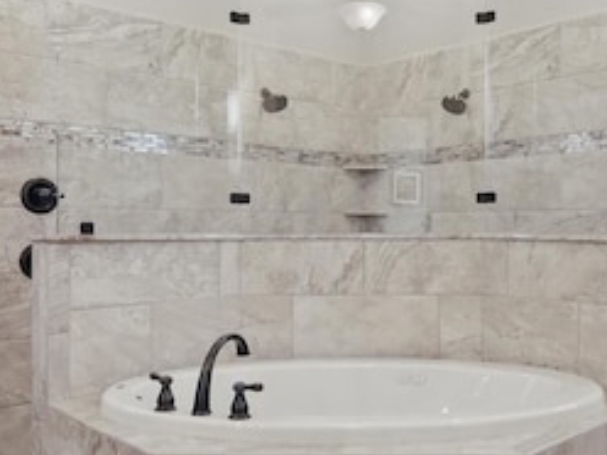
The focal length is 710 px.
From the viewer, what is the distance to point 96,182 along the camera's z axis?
3.02 meters

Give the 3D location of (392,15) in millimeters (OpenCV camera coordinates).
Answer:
(436, -1005, 3361)

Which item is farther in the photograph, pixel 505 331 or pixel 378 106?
pixel 378 106

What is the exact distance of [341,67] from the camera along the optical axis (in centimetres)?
335

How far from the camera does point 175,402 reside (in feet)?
7.83

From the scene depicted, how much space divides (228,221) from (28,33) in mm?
1221

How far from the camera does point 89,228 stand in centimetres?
290

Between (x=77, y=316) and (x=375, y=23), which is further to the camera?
(x=375, y=23)

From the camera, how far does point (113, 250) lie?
100 inches

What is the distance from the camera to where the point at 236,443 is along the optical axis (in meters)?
1.84

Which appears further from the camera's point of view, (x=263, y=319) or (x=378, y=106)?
(x=378, y=106)

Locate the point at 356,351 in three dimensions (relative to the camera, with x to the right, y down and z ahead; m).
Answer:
(0.23, 0.51, 2.89)

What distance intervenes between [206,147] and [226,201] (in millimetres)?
255

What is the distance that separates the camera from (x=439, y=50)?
329 cm

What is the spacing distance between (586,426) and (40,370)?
1728 mm

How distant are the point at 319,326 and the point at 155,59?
1.36m

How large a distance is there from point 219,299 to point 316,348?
449mm

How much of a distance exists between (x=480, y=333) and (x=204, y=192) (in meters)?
1.33

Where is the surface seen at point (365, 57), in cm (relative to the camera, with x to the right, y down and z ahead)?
(31, -80, 335)

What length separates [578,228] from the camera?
9.44 feet

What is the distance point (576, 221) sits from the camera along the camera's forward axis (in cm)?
288
